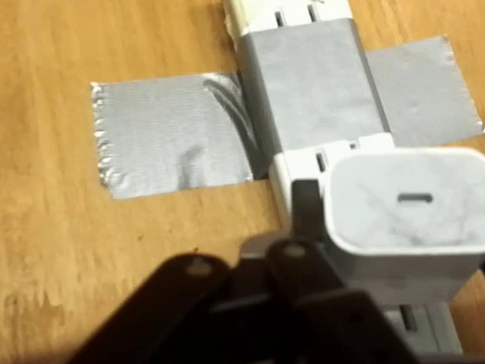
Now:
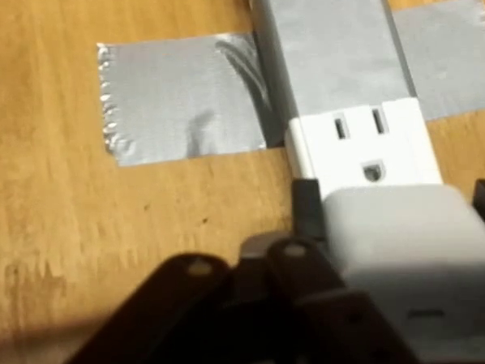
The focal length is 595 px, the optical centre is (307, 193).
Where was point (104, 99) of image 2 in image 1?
[98, 135]
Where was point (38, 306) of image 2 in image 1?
[37, 335]
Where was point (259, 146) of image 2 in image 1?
[246, 178]
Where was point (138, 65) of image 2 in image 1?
[130, 103]
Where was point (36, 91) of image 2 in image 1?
[33, 128]
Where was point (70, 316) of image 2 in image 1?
[68, 343]
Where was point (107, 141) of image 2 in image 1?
[102, 175]
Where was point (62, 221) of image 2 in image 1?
[59, 252]
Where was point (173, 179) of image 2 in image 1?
[165, 211]
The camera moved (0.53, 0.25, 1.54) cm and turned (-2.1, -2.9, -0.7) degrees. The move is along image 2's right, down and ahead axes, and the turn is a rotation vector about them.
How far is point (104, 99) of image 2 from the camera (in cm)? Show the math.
In image 1: (98, 135)
Lens distortion: small
Without the rotation = (98, 135) rotated by (2.1, 2.9, 0.7) degrees = (131, 112)
Disparity in x = 131 - 104 = 27 px
Pixels from centre = 131 - 307 = -176 px
Depth = (focal length · move right - pixels from centre · move ahead) / disparity = (595 · 0.53 - (-176) · 1.54) / 27 = (315.35 - (-271.04)) / 27 = 586.39 / 27 = 21.7 cm
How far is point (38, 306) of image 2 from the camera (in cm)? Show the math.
In image 1: (37, 335)
Lens distortion: small
Without the rotation = (37, 335) rotated by (2.1, 2.9, 0.7) degrees = (73, 306)
Disparity in x = 73 - 38 = 35 px
Pixels from centre = 73 - 307 = -234 px
Depth = (focal length · move right - pixels from centre · move ahead) / disparity = (595 · 0.53 - (-234) · 1.54) / 35 = (315.35 - (-360.36)) / 35 = 675.71 / 35 = 19.3 cm
